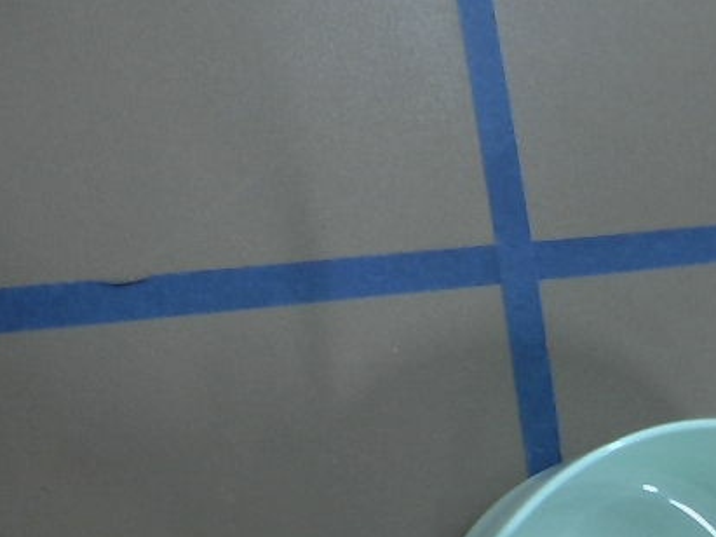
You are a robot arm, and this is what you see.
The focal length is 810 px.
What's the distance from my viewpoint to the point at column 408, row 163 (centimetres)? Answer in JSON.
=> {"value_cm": 20.6}
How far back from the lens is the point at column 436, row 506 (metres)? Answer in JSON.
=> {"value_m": 0.200}
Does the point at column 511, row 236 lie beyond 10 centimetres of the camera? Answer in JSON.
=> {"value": true}
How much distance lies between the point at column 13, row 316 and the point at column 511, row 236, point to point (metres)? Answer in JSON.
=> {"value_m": 0.123}
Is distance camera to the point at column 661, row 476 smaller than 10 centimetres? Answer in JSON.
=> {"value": false}
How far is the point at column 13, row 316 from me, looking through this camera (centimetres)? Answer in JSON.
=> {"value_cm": 18.8}
